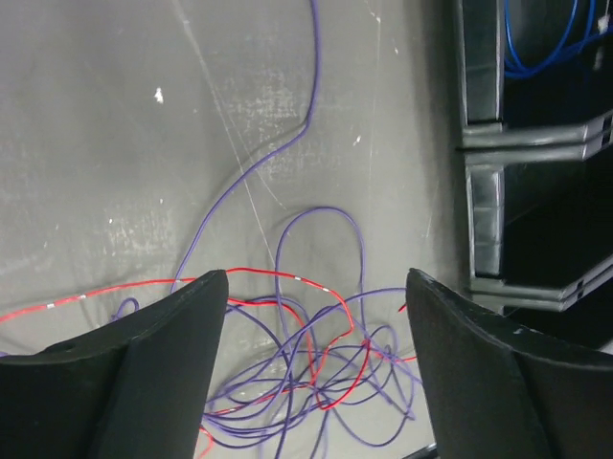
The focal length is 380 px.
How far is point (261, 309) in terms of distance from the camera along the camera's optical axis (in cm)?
25.0

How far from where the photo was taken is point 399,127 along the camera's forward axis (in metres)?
0.237

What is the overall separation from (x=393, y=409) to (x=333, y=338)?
14.5cm

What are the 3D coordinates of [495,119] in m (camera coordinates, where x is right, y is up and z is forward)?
(0.104, 0.063, 0.209)

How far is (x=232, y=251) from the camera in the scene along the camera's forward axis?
22.2cm

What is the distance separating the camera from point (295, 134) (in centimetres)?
20.9

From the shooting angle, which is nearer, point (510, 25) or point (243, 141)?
point (243, 141)

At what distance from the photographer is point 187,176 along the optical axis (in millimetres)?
193

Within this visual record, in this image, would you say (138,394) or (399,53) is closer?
(138,394)

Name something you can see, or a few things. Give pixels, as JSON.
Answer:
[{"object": "blue cable", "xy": [556, 56]}]

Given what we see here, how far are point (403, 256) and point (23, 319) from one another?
0.241m

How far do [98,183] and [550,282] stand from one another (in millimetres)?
292

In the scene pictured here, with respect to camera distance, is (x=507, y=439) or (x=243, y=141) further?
(x=243, y=141)

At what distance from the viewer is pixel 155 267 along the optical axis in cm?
20.6

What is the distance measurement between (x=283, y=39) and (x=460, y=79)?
97 millimetres

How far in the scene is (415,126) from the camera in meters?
0.242

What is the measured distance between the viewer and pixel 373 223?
0.260m

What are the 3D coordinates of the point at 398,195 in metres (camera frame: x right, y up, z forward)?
(0.061, 0.024, 0.260)
